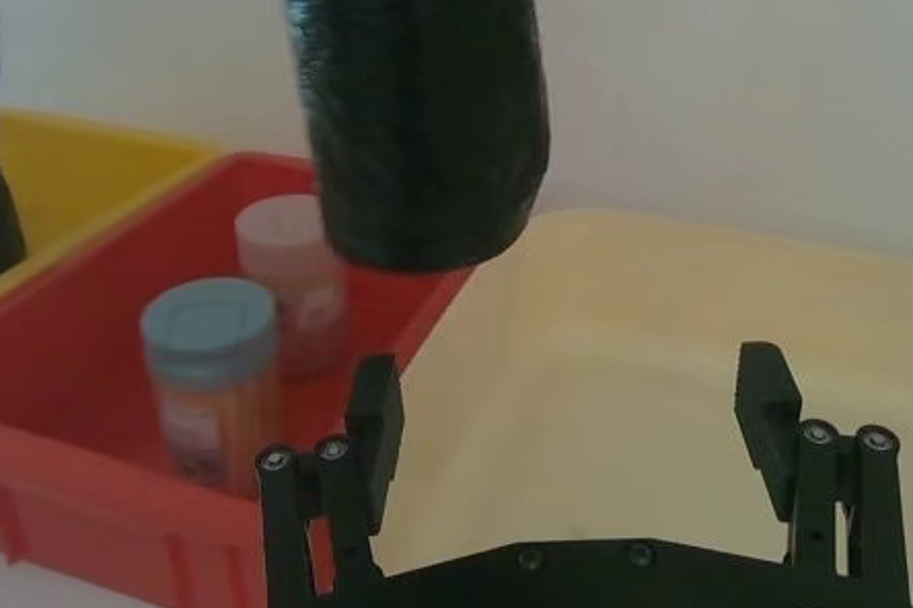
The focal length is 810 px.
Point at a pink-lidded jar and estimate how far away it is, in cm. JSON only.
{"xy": [286, 253], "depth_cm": 37.5}
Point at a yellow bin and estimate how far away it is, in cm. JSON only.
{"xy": [81, 175], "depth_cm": 51.5}
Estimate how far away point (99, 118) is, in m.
0.579
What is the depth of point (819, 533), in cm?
13.0
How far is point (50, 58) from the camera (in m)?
0.573
